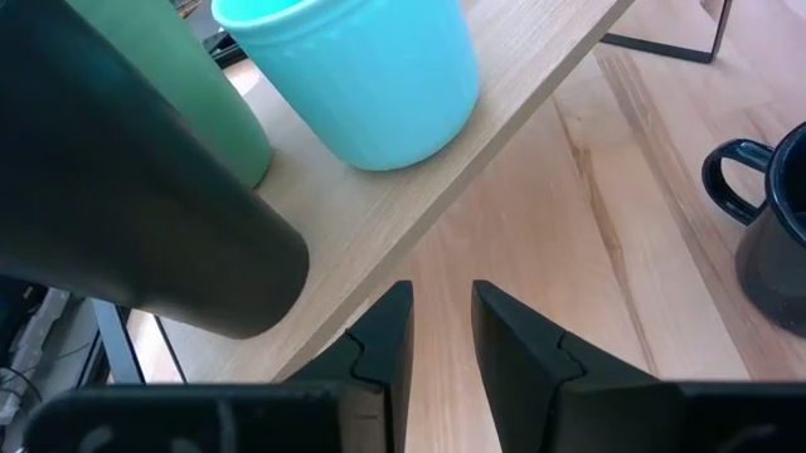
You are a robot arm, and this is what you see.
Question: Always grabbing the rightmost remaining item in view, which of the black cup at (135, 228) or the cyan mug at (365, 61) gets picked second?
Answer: the black cup

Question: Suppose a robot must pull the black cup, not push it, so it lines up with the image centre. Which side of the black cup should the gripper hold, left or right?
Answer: right

